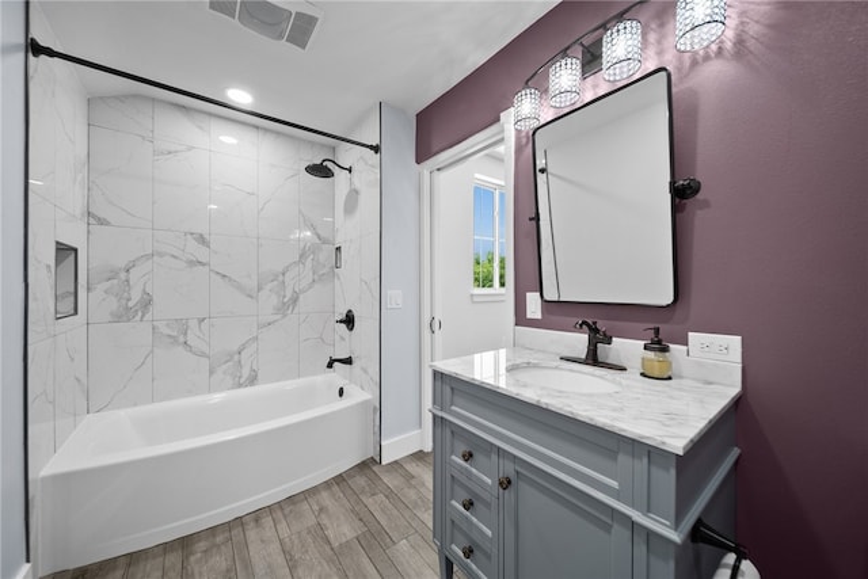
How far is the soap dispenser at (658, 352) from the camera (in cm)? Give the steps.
Edges: (657, 326), (655, 379)
Real span ≈ 18.2 cm
Span in the image = √((657 − 655)² + (379 − 326)²) = 53 px
Focal length ≈ 320 px
Distance = focal length × real span / span in the image = 320 × 18.2 / 53 = 109.9 cm
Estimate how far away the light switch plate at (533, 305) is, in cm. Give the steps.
Edges: (533, 291), (533, 319)
Real span ≈ 14.0 cm
Span in the image = 319 − 291 = 28 px
Distance = focal length × real span / span in the image = 320 × 14.0 / 28 = 160.0 cm
